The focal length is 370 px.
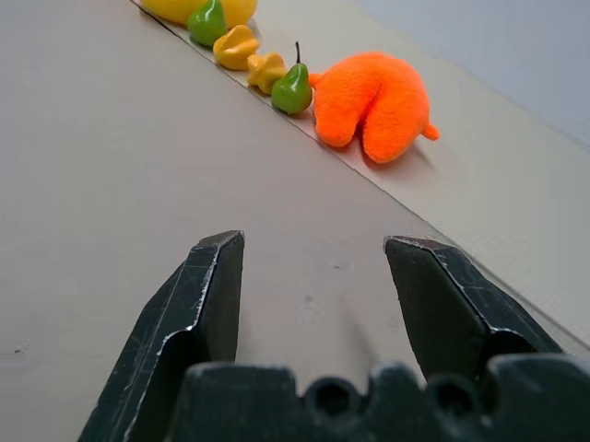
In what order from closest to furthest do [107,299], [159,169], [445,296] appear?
[445,296] → [107,299] → [159,169]

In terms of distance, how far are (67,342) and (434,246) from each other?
0.112 m

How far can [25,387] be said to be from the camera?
0.103 metres

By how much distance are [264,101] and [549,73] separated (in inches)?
16.37

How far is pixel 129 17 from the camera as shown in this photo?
28.8 centimetres

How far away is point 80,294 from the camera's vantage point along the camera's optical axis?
12.6 centimetres

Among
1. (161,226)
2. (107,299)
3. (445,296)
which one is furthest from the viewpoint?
(161,226)

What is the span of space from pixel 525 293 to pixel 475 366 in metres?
0.186

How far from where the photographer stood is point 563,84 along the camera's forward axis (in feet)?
1.520

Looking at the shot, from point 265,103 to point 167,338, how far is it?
233 millimetres

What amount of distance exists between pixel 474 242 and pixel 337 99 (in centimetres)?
12.9

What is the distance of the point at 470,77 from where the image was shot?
1.691 ft

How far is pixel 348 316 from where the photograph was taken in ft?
0.524

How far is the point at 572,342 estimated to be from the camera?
20.2 centimetres

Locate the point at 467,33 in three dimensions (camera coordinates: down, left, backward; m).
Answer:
(-0.259, -0.239, -0.498)

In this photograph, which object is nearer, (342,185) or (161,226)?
(161,226)

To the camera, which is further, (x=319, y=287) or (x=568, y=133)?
(x=568, y=133)

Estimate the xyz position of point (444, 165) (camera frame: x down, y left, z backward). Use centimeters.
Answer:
(-4.6, -12.2, -29.4)

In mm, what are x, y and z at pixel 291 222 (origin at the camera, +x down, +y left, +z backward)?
(0, 0, -190)

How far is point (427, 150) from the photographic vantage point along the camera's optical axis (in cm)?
30.2

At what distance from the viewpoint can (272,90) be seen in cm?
25.9

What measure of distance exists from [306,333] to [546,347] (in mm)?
96

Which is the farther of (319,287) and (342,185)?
(342,185)
